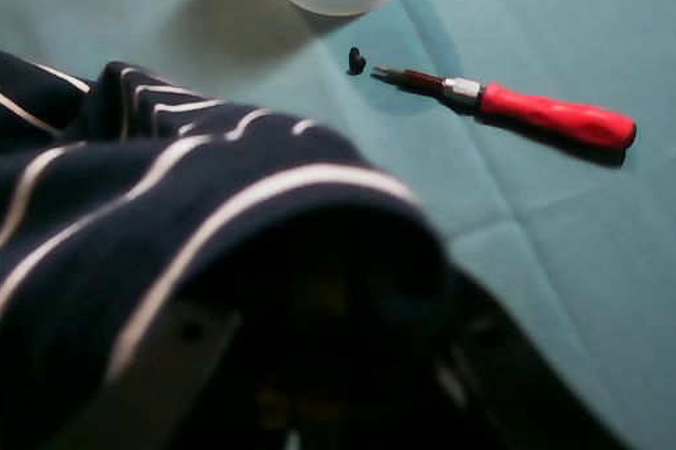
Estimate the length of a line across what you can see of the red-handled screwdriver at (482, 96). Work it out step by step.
Physical size ~ 14.3 cm
Endpoints: (375, 68), (634, 137)
Size in the image = sqrt((634 - 375)**2 + (137 - 68)**2) = 268 px
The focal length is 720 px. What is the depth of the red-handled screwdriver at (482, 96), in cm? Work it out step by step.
Depth = focal length * physical size / size in the image = 720 * 14.3 / 268 = 38.4 cm
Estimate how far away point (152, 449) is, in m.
0.067
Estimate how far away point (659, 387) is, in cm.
33.4
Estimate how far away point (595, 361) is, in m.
0.337
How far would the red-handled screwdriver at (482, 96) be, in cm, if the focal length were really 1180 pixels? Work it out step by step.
Depth = focal length * physical size / size in the image = 1180 * 14.3 / 268 = 63.0 cm
